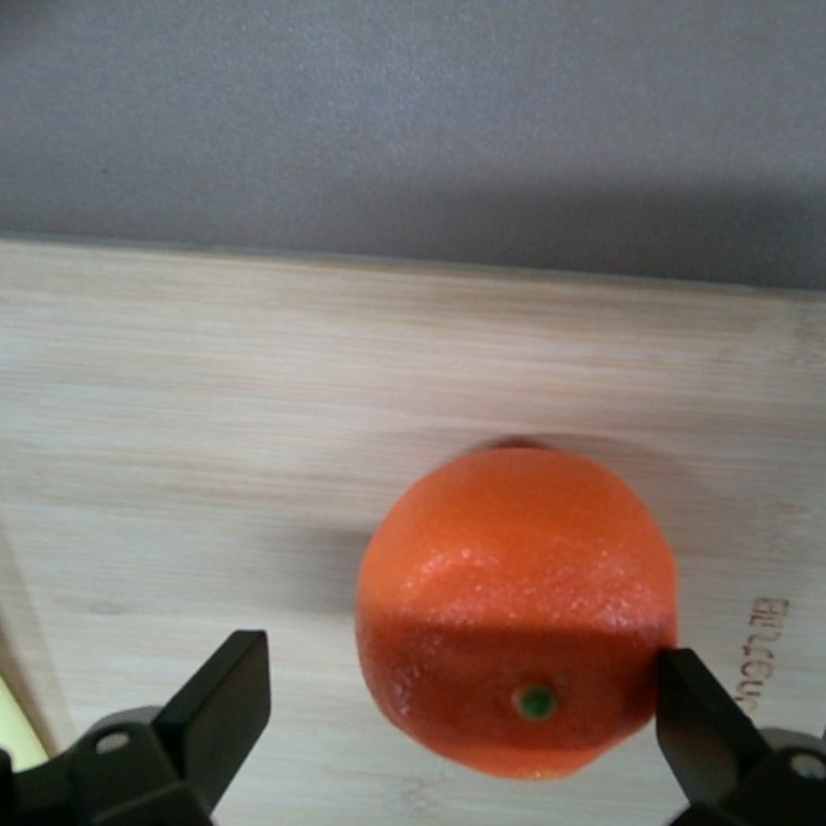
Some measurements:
How far is the orange at <518, 601> laterally from where the fingertips are, in millimeters? Just the number. Use signs: + is right.
=> +13
How far does the orange at <518, 601> lie from the point of view of this shot, in millimeters? Just the number.
=> 131
